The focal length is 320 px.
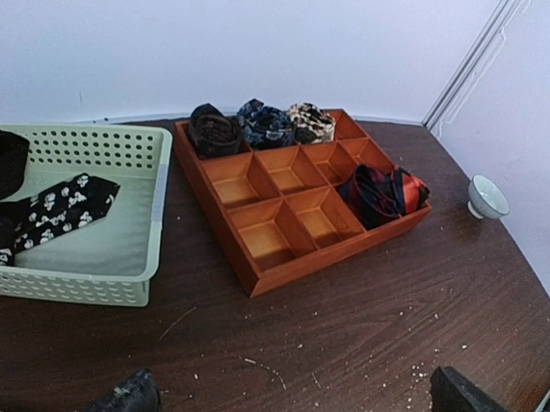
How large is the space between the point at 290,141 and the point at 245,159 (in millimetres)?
80

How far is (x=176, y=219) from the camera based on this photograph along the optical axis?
1.335ft

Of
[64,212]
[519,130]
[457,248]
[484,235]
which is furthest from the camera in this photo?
[519,130]

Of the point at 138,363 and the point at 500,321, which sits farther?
the point at 500,321

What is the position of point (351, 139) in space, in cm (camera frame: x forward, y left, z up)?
(55.9, -13.5, 12.0)

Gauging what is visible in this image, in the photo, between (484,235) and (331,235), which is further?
(484,235)

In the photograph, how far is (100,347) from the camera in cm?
27.8

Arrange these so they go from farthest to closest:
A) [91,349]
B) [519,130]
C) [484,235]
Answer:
[519,130] > [484,235] > [91,349]

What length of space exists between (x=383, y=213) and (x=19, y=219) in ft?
1.60

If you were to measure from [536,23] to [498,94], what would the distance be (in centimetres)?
22.5

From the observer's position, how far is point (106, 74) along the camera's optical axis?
454 mm

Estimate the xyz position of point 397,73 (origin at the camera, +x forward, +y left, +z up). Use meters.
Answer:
(0.687, -0.285, 0.317)

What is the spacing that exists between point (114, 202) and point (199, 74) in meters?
0.27

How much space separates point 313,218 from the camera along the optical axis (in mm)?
467

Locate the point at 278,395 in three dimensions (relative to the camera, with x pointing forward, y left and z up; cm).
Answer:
(29.8, -0.2, -19.7)

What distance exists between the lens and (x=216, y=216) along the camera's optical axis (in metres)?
0.39

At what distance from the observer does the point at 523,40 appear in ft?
1.88

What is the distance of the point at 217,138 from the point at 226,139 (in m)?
0.01

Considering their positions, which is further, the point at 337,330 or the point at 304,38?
the point at 304,38

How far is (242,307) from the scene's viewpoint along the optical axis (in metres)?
0.35

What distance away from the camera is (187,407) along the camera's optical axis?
0.27 metres

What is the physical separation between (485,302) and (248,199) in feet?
1.44

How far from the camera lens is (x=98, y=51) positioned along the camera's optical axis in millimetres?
418
